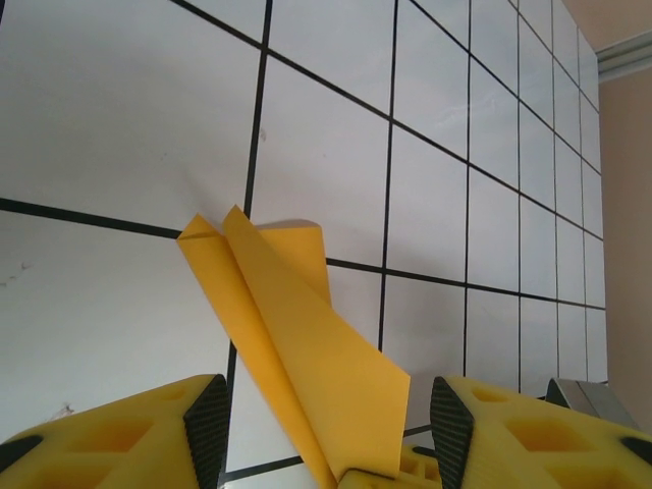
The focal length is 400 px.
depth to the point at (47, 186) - 13.6 cm
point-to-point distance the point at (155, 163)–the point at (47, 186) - 3.9 cm
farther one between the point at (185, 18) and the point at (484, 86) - the point at (484, 86)
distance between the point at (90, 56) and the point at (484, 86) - 32.2 cm
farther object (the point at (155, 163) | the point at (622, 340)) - the point at (622, 340)
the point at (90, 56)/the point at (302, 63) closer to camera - the point at (90, 56)
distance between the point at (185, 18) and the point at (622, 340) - 71.5 cm
